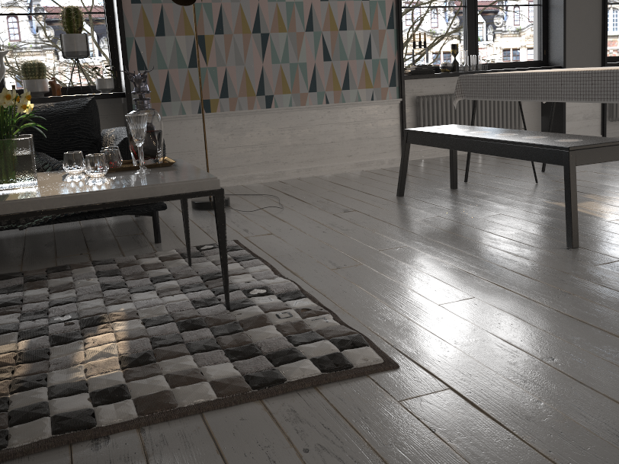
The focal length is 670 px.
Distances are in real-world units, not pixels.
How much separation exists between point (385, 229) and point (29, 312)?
1.81 m

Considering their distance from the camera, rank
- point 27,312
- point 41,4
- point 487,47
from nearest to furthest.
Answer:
point 27,312 < point 41,4 < point 487,47

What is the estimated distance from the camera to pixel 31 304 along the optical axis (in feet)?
8.88

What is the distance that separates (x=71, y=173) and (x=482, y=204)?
8.05 ft

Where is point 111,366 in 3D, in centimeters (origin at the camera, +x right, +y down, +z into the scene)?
(-59, 40, 206)

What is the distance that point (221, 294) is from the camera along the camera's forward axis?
266 centimetres

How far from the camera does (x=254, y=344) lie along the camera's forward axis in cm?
214

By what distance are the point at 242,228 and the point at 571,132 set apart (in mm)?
4141

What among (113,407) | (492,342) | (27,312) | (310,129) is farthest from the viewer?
(310,129)

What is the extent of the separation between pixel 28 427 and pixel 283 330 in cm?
81

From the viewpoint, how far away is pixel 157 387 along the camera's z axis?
1.89 m

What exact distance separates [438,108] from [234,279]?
392 cm

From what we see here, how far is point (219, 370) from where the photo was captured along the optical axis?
197 cm

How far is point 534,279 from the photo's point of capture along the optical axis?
266 centimetres

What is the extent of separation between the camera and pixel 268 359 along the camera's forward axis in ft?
6.67

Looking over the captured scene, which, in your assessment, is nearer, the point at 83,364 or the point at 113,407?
the point at 113,407

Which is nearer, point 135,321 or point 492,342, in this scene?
point 492,342

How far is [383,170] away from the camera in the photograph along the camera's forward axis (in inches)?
227

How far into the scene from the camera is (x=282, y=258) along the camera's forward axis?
3.18m

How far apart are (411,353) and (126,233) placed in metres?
2.35

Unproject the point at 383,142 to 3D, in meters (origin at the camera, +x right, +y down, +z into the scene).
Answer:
(0.65, -0.78, 5.85)

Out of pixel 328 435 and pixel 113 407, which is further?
pixel 113 407

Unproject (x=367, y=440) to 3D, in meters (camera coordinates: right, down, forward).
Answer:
(0.13, 0.48, 1.60)
